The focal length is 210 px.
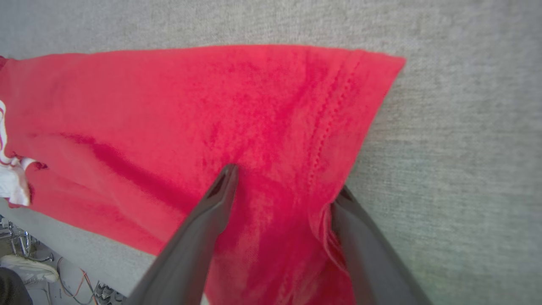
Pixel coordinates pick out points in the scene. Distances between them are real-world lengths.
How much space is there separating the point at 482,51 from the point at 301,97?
6.3cm

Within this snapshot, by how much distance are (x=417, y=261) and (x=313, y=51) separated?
9.5 centimetres

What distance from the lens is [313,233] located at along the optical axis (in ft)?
0.305

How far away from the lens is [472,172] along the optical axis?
7.1cm

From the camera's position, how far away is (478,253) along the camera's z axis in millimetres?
72

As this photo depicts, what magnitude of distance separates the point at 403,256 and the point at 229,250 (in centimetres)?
8.2

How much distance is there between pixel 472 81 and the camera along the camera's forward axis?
68 mm

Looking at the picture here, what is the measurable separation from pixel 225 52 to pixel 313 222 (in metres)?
0.090

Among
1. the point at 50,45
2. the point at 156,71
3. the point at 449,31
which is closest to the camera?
the point at 449,31

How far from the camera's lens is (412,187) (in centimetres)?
7.9

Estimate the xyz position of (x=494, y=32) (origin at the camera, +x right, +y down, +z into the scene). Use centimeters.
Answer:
(7.4, -3.9, 6.4)

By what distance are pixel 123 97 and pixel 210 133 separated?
0.239 ft

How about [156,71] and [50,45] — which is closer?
[156,71]

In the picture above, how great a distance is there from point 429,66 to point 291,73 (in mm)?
51

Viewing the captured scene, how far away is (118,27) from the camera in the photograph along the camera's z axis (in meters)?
0.135

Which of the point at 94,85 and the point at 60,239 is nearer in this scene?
the point at 94,85

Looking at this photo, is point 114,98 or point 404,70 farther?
point 114,98

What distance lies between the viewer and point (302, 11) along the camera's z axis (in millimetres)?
88

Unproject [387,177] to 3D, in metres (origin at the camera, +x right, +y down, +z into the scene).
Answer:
(0.046, 0.010, 0.082)

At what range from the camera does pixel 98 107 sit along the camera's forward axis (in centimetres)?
14.6

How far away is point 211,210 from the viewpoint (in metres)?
0.079

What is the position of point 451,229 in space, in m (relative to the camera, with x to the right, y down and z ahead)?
(0.067, 0.029, 0.075)

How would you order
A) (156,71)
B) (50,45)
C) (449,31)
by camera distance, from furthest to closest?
(50,45) > (156,71) > (449,31)
